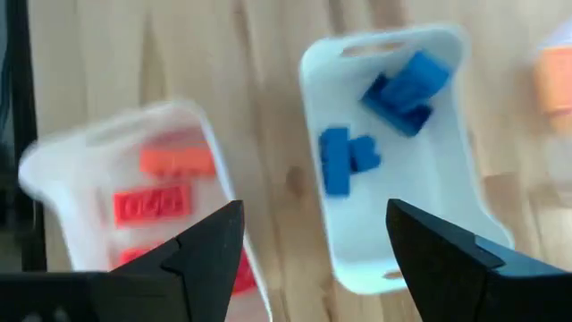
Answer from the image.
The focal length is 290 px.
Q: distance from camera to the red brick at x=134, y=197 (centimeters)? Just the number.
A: 27.0
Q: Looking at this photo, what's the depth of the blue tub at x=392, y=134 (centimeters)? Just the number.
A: 29.6
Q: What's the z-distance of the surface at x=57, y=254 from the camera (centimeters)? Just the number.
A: 27.1
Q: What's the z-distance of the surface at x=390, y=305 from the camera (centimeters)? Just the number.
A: 28.3
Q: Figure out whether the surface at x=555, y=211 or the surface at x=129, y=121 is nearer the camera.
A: surface at x=129, y=121
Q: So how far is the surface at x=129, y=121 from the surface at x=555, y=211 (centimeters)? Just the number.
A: 43.4
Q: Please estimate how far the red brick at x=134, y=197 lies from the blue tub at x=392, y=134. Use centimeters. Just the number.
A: 26.0
